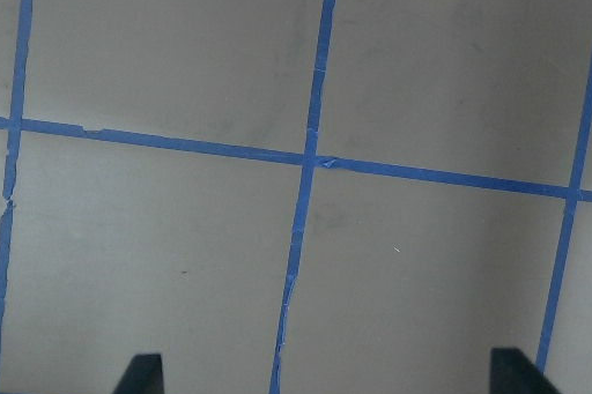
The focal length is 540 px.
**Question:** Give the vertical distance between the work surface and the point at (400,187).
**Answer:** Around 0.000 m

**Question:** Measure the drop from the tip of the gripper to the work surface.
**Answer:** Around 0.297 m

